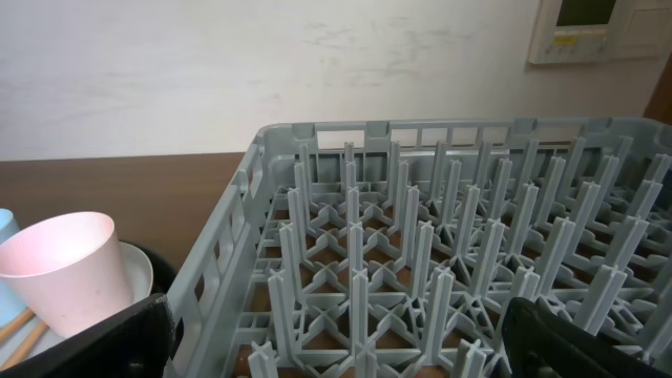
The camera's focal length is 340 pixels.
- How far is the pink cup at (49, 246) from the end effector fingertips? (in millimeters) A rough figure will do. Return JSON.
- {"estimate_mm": 298}
